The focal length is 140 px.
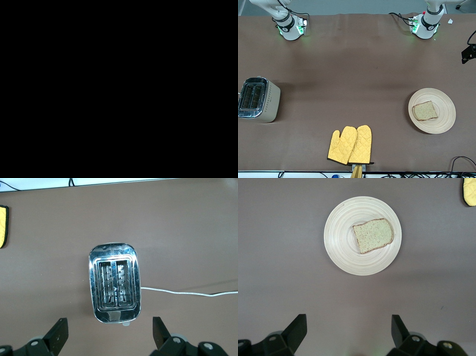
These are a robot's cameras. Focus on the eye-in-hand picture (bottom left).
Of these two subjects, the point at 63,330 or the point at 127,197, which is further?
the point at 127,197

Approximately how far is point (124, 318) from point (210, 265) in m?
0.45

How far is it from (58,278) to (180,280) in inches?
20.80

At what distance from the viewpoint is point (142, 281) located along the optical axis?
622mm

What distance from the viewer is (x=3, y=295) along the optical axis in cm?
61.9

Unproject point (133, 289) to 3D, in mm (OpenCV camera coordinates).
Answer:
(41, 68, 448)

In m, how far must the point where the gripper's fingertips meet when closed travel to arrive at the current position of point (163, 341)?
0.07

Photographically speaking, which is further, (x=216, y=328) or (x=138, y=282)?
(x=216, y=328)

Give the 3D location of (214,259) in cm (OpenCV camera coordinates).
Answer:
(41.2, -3.4, 62.2)

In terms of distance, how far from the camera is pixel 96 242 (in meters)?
0.62

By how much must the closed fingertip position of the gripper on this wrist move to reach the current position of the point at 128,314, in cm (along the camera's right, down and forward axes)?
(3.8, 8.5, 27.8)

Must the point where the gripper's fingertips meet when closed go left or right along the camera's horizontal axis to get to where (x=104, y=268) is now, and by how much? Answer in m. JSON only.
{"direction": "left", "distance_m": 0.038}

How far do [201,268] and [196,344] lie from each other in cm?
33.6

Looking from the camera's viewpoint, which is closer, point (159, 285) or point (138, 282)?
point (138, 282)

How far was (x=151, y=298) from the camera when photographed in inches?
24.55

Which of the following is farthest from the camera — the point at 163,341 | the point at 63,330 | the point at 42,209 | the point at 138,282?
the point at 42,209

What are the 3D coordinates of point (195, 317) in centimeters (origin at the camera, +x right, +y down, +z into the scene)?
(32.9, 21.8, 62.6)

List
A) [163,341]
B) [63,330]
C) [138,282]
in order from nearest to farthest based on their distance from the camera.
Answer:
[163,341], [63,330], [138,282]

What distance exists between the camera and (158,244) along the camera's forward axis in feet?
2.03

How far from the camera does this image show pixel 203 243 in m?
0.62

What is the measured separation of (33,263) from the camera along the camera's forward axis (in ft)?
2.02

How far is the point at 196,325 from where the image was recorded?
626 millimetres

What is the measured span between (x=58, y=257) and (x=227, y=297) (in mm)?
756

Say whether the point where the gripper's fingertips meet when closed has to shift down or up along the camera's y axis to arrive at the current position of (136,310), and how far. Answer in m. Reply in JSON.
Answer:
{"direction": "down", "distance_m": 0.075}

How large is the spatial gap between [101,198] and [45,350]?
2.073 ft

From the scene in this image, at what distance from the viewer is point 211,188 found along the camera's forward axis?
2.026ft

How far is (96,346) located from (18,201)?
71.4cm
